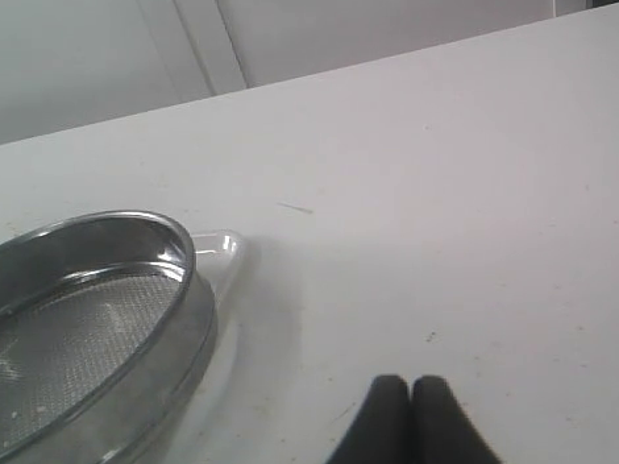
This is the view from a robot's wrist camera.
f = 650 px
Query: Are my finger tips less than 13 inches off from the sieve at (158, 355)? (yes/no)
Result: yes
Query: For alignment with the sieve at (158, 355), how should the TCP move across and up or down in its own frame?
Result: left by 4.4 inches / down by 3.0 inches
